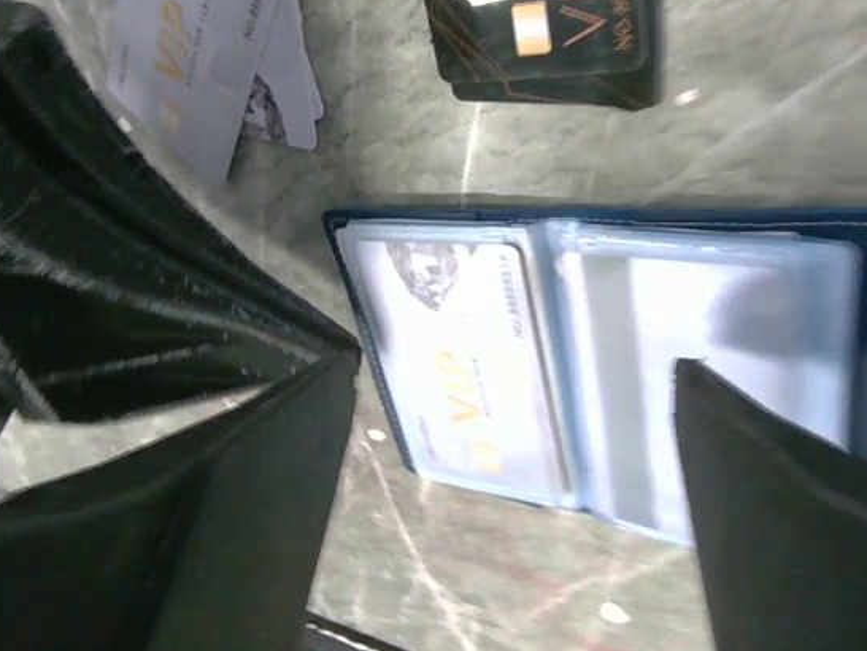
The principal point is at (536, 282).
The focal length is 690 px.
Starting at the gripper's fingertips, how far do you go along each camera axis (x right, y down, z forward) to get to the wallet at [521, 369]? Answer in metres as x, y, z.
(0.002, 0.006, 0.045)
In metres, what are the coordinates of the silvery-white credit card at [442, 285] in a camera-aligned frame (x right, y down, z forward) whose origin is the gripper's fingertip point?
(-0.021, -0.018, 0.043)
